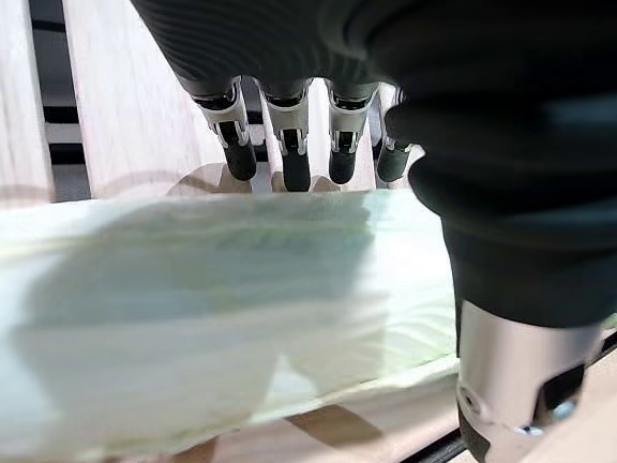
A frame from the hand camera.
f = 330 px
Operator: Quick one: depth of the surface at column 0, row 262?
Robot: About 0.104 m.
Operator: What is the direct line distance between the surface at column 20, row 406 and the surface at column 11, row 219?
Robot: About 0.063 m.
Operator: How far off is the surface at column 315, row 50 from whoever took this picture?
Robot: About 0.071 m.
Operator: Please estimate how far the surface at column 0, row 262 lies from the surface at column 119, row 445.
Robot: About 0.066 m.
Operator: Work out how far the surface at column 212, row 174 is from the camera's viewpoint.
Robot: About 0.156 m.
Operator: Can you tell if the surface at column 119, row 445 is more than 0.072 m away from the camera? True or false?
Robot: True.
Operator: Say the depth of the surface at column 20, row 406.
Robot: About 0.086 m.
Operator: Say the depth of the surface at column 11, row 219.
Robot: About 0.116 m.
